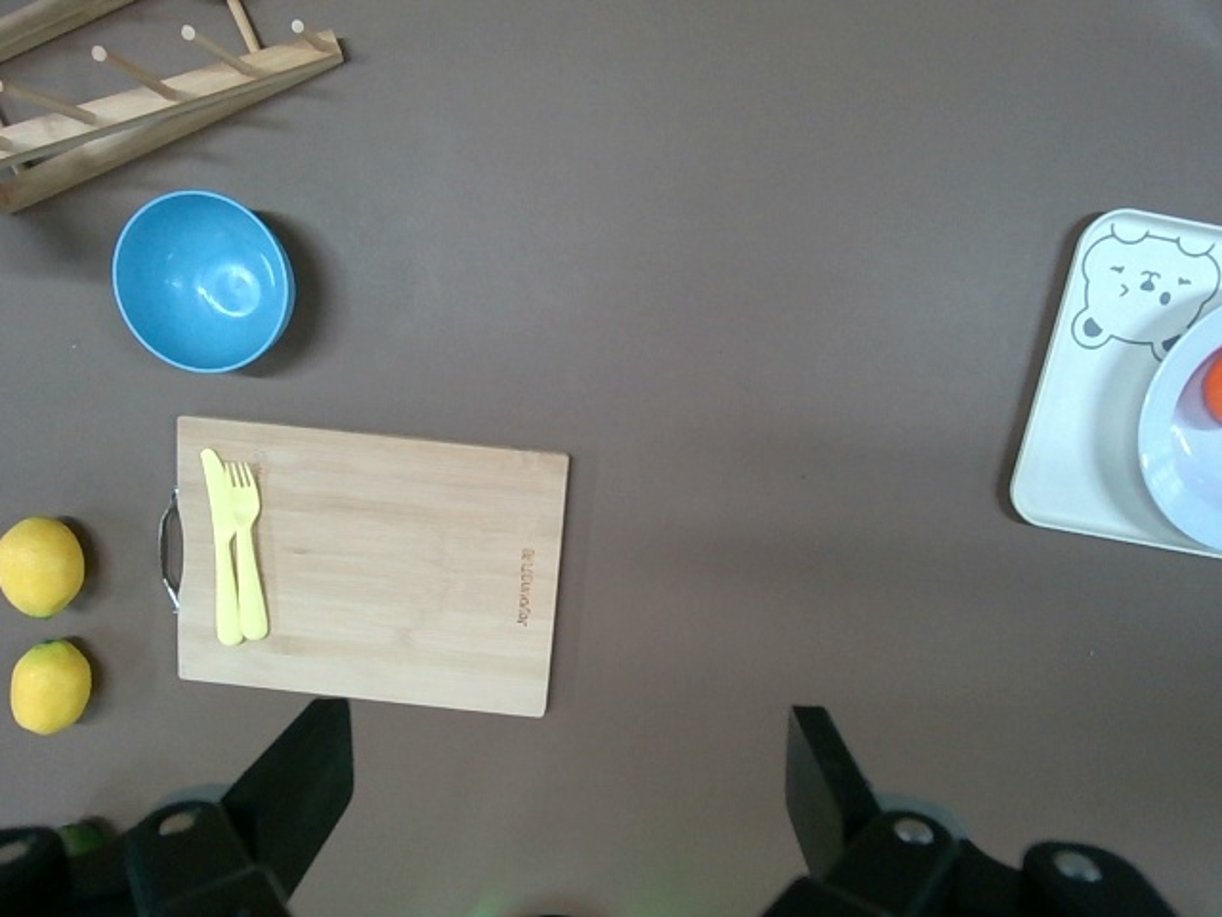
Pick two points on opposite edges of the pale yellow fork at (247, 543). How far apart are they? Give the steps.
Real size ≈ 15.4 cm
Edges: (241, 463), (256, 638)
Size in the image = √((256 − 241)² + (638 − 463)²) = 176 px
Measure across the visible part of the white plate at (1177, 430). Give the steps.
Real size ≈ 16.3 cm
Edges: (1179, 339), (1179, 530)
Size in the image = 530 − 339 = 191 px
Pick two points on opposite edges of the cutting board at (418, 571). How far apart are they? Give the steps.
Real size ≈ 32.4 cm
Edges: (184, 548), (557, 586)
Size in the image = √((557 − 184)² + (586 − 548)²) = 375 px
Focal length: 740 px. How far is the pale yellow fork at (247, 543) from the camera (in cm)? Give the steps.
Distance = focal length × real size / size in the image = 740 × 15.4 / 176 = 64.8 cm
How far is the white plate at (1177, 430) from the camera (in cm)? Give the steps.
Distance = focal length × real size / size in the image = 740 × 16.3 / 191 = 63.2 cm
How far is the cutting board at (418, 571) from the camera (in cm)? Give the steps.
Distance = focal length × real size / size in the image = 740 × 32.4 / 375 = 63.9 cm
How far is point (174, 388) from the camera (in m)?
0.624
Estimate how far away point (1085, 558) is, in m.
0.647
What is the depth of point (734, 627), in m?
0.658
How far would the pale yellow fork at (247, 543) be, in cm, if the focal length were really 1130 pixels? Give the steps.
Distance = focal length × real size / size in the image = 1130 × 15.4 / 176 = 98.9 cm
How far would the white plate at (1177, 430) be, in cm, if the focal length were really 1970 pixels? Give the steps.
Distance = focal length × real size / size in the image = 1970 × 16.3 / 191 = 168.1 cm
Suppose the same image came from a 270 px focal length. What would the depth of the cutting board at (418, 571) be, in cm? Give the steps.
Distance = focal length × real size / size in the image = 270 × 32.4 / 375 = 23.3 cm
